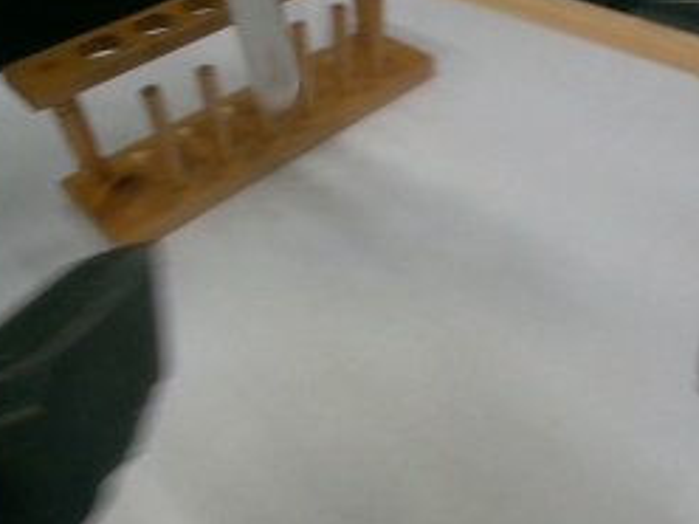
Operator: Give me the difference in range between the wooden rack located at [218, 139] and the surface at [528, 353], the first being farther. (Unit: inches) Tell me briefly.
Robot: Estimated 2.8 inches.
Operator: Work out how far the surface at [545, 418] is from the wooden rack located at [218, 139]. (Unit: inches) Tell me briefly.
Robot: Around 8.5 inches, point to point.
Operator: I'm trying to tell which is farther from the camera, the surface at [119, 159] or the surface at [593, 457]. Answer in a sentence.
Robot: It would be the surface at [119, 159].
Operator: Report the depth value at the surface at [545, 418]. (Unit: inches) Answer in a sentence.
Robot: The depth is 9.5 inches.
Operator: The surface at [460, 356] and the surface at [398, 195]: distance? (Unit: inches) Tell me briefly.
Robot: About 4.2 inches apart.
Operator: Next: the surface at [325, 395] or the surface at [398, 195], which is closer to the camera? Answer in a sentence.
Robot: The closer one is the surface at [325, 395].
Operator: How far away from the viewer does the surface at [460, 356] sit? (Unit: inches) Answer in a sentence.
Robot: I'd estimate 10.4 inches.
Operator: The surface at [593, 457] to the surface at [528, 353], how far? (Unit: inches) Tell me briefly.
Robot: Approximately 2.0 inches.
